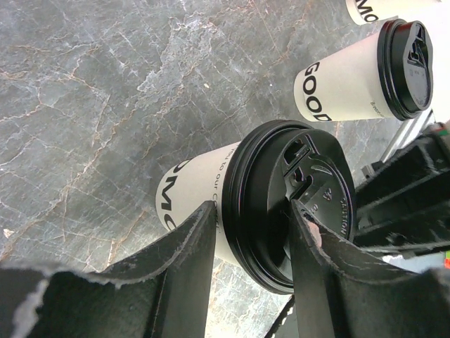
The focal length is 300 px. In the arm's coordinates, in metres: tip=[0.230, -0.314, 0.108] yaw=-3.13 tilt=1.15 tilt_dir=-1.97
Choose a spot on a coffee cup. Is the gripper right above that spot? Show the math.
Coffee cup: pixel (369, 82)
Going straight down, the gripper lands at: (251, 207)
Error right in the image ≈ 0.144 m
Error up in the image ≈ 0.105 m
Image right, in the arm's axes = (cos(yaw), sin(yaw)) = (cos(-3.13), sin(-3.13)) = (-1.000, -0.012)
Image up, in the arm's axes = (-sin(yaw), cos(yaw)) = (0.012, -1.000)
Move = error right · image right + error up · image up = 0.144 · (-1.000, -0.012) + 0.105 · (0.012, -1.000) = (-0.143, -0.107) m
New position = tip + move = (0.230, -0.314) + (-0.143, -0.107) = (0.087, -0.421) m
Distance to move = √((-0.143)² + (-0.107)²) = 0.179 m
Lined up (within 0.02 m)? 0.179 ≥ 0.02, so no
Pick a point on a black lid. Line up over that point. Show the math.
Black lid: pixel (404, 53)
Going straight down, the gripper lands at: (251, 207)
Error right in the image ≈ 0.149 m
Error up in the image ≈ 0.122 m
Image right, in the arm's axes = (cos(yaw), sin(yaw)) = (cos(-3.13), sin(-3.13)) = (-1.000, -0.012)
Image up, in the arm's axes = (-sin(yaw), cos(yaw)) = (0.012, -1.000)
Move = error right · image right + error up · image up = 0.149 · (-1.000, -0.012) + 0.122 · (0.012, -1.000) = (-0.148, -0.124) m
New position = tip + move = (0.230, -0.314) + (-0.148, -0.124) = (0.082, -0.438) m
Distance to move = √((-0.148)² + (-0.124)²) = 0.193 m
Lined up before the move (within 0.02 m)? 0.193 ≥ 0.02, so no
